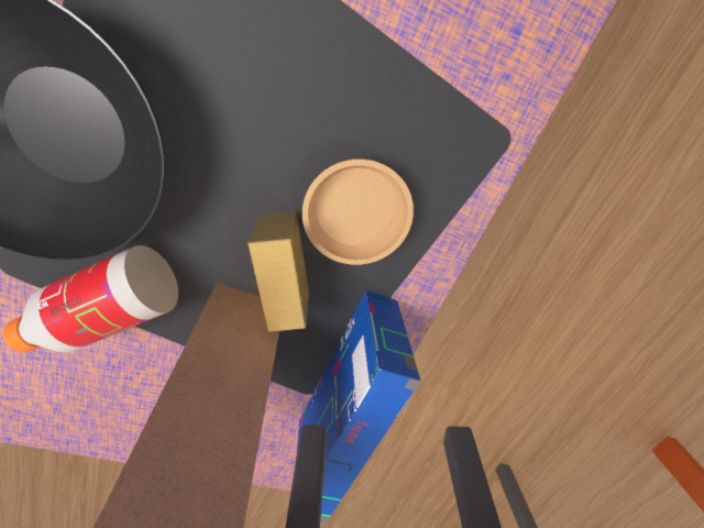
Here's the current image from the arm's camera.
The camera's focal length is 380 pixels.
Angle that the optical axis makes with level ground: 62°
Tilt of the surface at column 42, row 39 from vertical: 54°
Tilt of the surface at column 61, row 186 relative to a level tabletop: 32°
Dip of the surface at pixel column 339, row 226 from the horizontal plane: 0°
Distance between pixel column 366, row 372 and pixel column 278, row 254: 11 centimeters
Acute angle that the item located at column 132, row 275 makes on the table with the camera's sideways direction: 23°
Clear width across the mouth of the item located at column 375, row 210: 8 centimeters
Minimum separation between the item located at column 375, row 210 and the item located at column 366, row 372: 4 centimeters
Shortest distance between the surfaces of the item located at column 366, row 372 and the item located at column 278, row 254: 5 centimeters
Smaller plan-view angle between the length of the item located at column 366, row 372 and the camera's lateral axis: 67°
